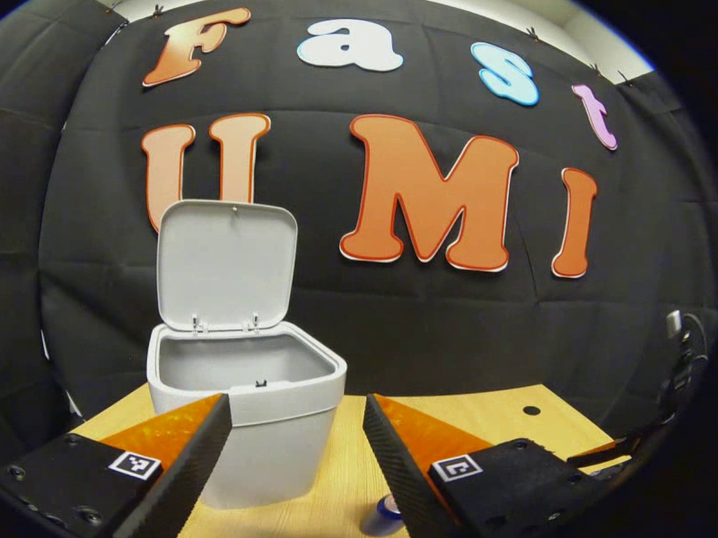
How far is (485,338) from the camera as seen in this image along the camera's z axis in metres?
0.626

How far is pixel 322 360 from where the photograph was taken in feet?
1.122

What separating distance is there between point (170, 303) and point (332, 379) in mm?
261

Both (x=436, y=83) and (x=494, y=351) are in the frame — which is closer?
(x=436, y=83)

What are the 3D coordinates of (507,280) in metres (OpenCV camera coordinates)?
(0.348, 0.030, 0.604)

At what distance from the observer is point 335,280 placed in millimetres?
560

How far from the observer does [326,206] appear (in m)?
0.535

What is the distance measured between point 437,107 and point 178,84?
2.051 feet

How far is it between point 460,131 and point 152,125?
71.5cm

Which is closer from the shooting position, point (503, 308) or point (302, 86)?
point (302, 86)

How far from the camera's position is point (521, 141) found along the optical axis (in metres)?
0.556

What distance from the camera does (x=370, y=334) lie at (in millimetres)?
596

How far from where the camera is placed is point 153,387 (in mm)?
193

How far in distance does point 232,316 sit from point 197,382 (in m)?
0.142

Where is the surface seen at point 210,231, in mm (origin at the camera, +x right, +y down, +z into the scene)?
(-209, -61, 365)

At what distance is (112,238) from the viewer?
1.608 ft

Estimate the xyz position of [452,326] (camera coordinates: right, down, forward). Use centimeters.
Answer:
(21.4, 14.4, 61.0)

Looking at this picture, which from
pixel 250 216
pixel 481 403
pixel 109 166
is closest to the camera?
pixel 250 216

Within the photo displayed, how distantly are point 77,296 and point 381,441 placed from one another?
2.625 ft

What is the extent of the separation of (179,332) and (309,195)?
364 mm

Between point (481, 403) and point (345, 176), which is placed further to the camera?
point (481, 403)

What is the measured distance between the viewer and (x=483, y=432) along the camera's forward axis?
0.520 metres

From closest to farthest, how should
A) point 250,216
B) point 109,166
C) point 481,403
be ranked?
1. point 250,216
2. point 109,166
3. point 481,403
